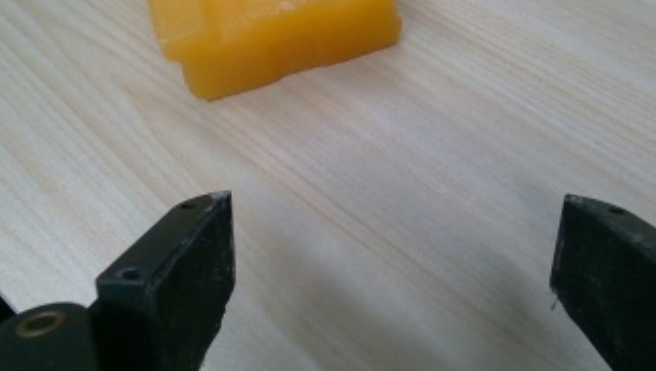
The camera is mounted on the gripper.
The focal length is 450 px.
> Which is nearer to the camera, would you say: point x=595, y=222 or point x=261, y=165? Answer in a sentence.
The nearer to the camera, of point x=595, y=222 and point x=261, y=165, is point x=595, y=222.
> How far do you reckon point x=460, y=210 is from point x=339, y=287? Answer in a sentence.
Measured in 3D, the distance from point x=460, y=210 to point x=339, y=287 is 41 millimeters.
> Looking at this photo, what's the depth of point x=521, y=275? Answer in a sentence.
The camera sees point x=521, y=275 at a depth of 119 millimeters.
> What's the camera's distance to point x=419, y=5? Answer in a sentence.
Point x=419, y=5 is at a depth of 152 millimeters.
